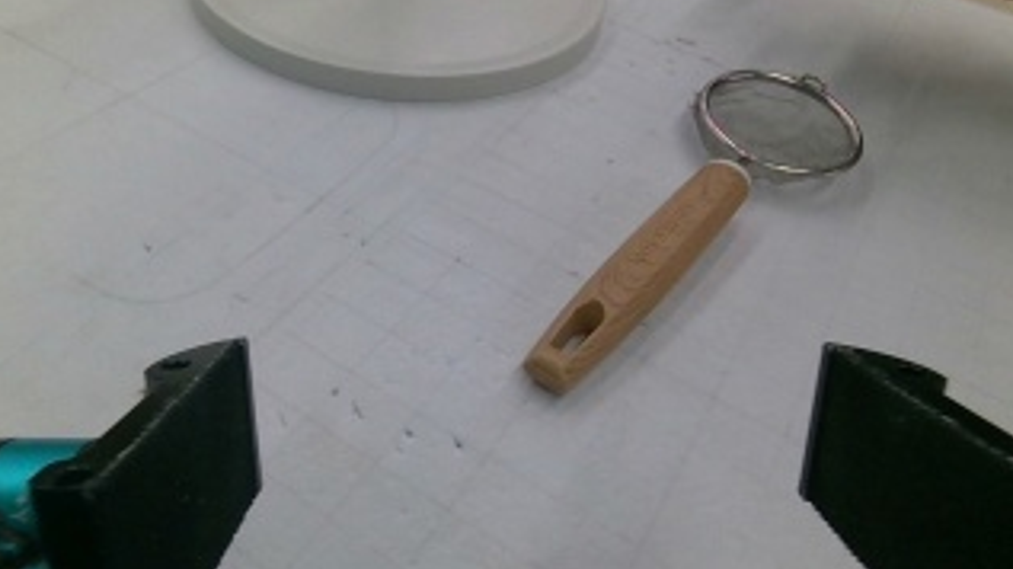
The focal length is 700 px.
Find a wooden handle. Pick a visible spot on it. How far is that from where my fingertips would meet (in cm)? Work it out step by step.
Where the fingertips would meet: at (522, 391), depth ≈ 11.4 cm
Wooden handle: at (669, 241), depth ≈ 23.7 cm
Forward = object depth − fingertip depth = 23.7 − 11.4 = 12.3 cm
Right of the fingertips ≈ 6.1 cm
Down from the fingertips ≈ -4.3 cm
Total distance = √(forward² + right² + down²) = √(12.3² + 6.1² + (-4.3)²) = 14.4 cm
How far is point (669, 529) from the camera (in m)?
0.19
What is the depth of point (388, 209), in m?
0.26
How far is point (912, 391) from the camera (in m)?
0.08
